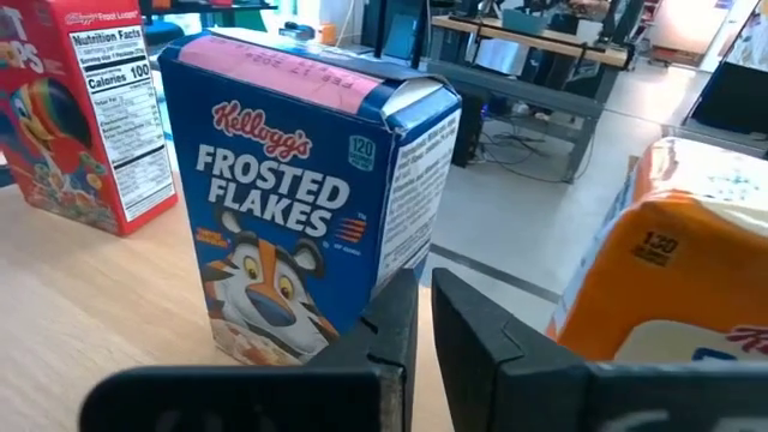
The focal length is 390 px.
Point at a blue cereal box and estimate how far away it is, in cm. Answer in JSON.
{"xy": [316, 127], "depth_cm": 8.8}
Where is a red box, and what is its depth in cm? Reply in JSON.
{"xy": [81, 127], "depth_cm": 18.2}
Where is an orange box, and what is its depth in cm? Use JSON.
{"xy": [665, 299], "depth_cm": 7.5}
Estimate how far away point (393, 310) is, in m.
0.078
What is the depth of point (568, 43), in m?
2.371
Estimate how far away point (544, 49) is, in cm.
244.3
